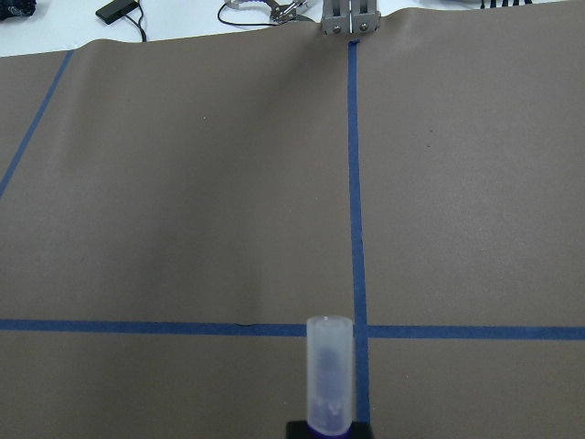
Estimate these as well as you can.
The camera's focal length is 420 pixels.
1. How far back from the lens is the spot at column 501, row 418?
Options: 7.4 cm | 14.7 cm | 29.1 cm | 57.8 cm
29.1 cm
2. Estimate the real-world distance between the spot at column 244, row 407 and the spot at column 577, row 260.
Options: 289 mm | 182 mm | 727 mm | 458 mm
289 mm
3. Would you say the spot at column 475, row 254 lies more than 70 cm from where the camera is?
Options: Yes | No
No
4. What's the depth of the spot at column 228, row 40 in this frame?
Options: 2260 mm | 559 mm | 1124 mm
559 mm
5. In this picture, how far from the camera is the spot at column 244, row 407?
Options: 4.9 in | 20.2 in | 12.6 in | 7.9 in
12.6 in
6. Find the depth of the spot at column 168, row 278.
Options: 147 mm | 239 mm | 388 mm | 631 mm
388 mm
